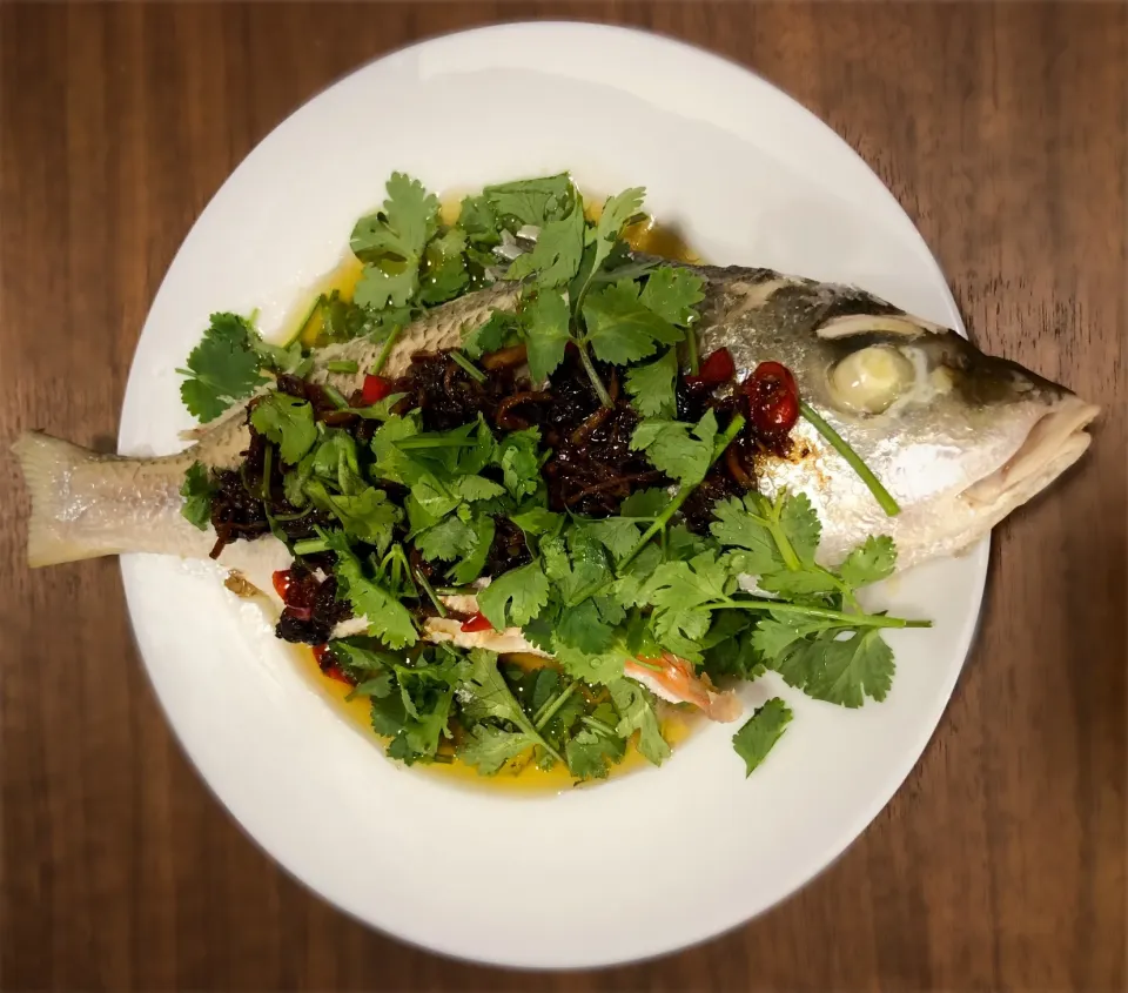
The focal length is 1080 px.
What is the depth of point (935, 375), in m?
0.302
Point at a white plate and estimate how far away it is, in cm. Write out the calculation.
Position in the image: (338, 771)
Endpoints: (529, 961), (536, 24)
Size in pixels = sqrt((536 - 529)**2 + (961 - 24)**2) = 937 px
Physical size ~ 32.9 cm
Distance from the camera = focal length * physical size / size in pixels = 1080 * 32.9 / 937 = 37.9 cm
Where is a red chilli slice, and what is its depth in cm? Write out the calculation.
Position in the image: (772, 398)
Endpoints: (767, 362), (776, 436)
Size in pixels = sqrt((776 - 767)**2 + (436 - 362)**2) = 75 px
Physical size ~ 2.1 cm
Distance from the camera = focal length * physical size / size in pixels = 1080 * 2.1 / 75 = 30.2 cm
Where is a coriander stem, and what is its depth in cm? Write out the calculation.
Position in the image: (821, 614)
Endpoints: (711, 604), (930, 625)
Size in pixels = sqrt((930 - 711)**2 + (625 - 604)**2) = 220 px
Physical size ~ 6.6 cm
Distance from the camera = focal length * physical size / size in pixels = 1080 * 6.6 / 220 = 32.4 cm
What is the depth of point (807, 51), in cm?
39.1
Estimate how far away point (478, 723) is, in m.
0.398
